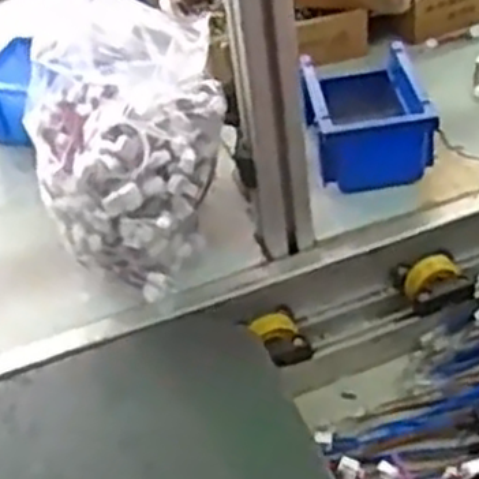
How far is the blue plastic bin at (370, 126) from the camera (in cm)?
88.7
